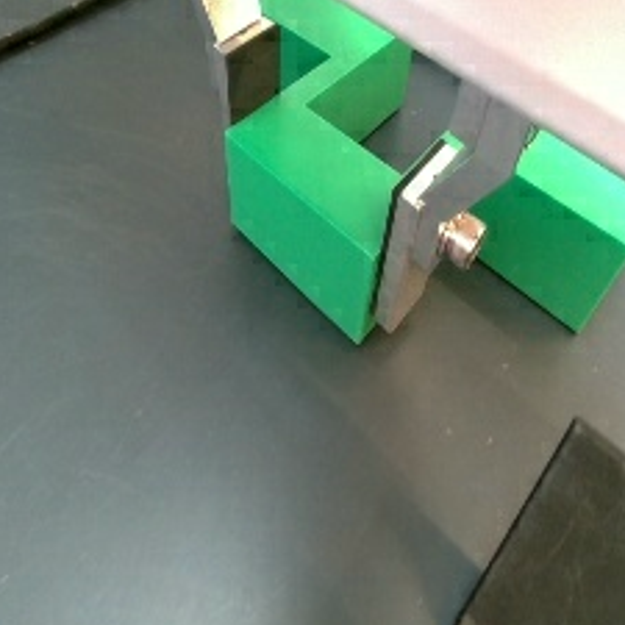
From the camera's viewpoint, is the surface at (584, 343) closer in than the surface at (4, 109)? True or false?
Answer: True.
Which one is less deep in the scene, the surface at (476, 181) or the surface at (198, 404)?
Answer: surface at (476, 181)
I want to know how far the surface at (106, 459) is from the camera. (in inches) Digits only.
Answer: 4.6
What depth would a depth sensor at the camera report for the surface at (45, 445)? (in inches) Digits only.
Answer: 4.7
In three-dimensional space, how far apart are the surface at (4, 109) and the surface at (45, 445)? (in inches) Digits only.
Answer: 5.7
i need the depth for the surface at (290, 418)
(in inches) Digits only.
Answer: 5.0
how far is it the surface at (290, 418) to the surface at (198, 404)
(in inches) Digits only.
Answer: 1.1
